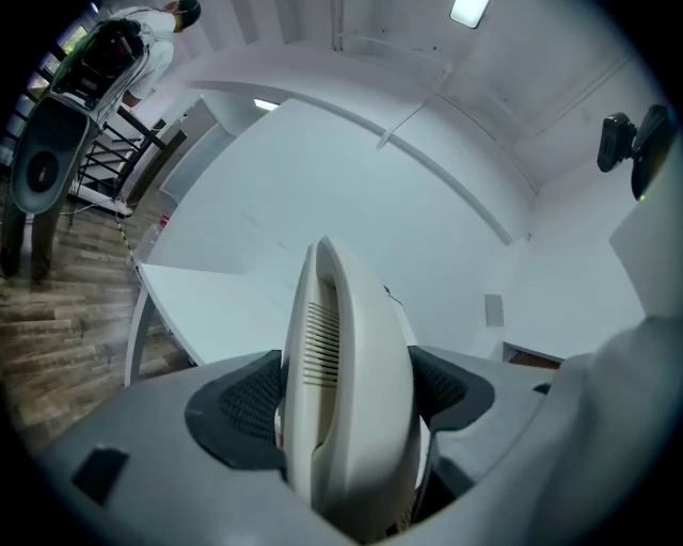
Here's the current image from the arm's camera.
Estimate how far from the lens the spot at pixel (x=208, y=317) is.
The depth is 39.4cm.
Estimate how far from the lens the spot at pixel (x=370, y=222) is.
The depth is 93.2cm.
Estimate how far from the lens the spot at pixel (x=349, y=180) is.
The depth is 95.8cm.
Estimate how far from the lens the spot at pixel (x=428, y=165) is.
The depth is 96.9cm.
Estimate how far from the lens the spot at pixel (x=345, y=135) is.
The depth is 100.0cm.
